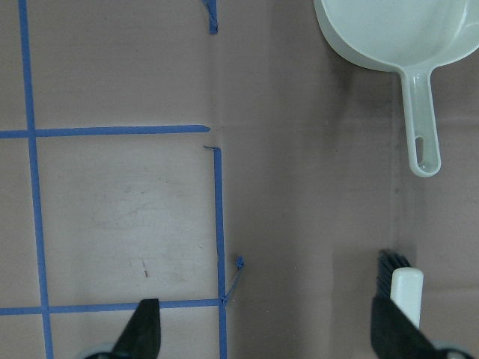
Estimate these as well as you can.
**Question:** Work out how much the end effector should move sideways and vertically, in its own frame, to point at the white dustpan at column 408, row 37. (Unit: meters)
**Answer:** It's 0.203 m to the right and 0.210 m up.

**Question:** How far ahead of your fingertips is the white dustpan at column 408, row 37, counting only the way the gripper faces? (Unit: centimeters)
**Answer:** Around 31.9 cm to go.

